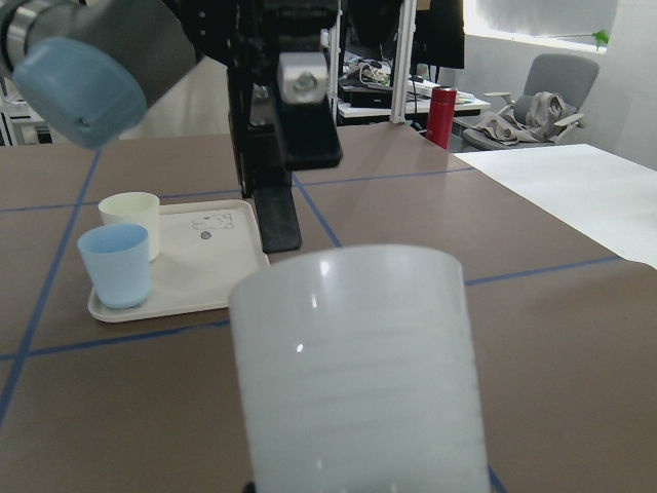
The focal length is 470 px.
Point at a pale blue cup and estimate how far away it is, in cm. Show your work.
Position in the image: (115, 249)
Opposite edges: (111, 225), (118, 308)
Span in the image = √((118 - 111)² + (308 - 225)²) = 83 px
Physical span ≈ 10.1 cm
Distance = focal length × physical span / span in the image = 470 × 10.1 / 83 = 57.2 cm
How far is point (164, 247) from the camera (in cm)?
71.1
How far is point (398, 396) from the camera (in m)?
0.11
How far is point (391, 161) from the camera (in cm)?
107.9
